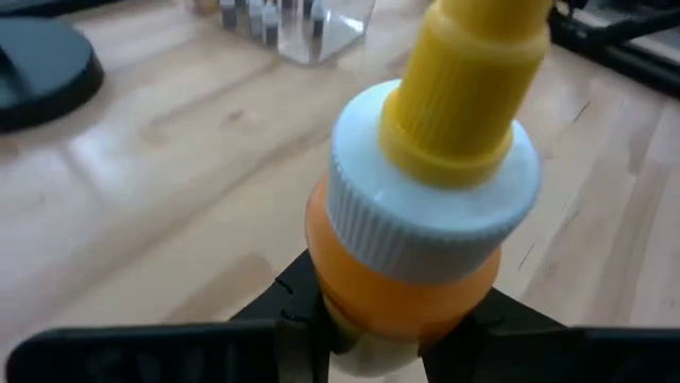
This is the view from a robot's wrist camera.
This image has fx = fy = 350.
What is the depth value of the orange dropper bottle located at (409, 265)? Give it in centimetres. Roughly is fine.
5 centimetres
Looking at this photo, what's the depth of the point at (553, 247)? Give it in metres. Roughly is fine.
0.30 metres
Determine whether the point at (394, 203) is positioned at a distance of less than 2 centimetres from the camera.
No
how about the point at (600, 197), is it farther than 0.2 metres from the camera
Yes
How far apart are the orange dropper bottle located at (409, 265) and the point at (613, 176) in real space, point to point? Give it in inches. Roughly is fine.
17 inches
